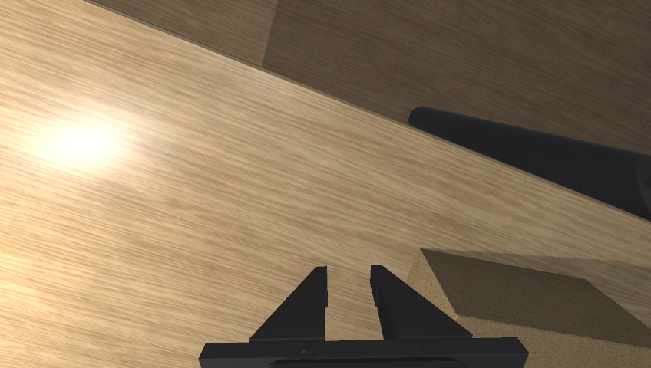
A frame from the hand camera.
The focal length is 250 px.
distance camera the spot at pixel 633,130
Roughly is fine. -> 93 centimeters.
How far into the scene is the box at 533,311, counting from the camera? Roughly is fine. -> 18 centimeters.
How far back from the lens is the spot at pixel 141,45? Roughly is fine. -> 18 centimeters.
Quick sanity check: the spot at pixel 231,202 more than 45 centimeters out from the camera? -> No.
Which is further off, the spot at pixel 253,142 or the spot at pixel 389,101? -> The spot at pixel 389,101.
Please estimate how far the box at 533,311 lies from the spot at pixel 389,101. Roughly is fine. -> 84 centimeters.
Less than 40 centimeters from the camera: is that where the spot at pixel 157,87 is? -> Yes.
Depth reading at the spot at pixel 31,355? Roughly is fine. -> 30 centimeters.
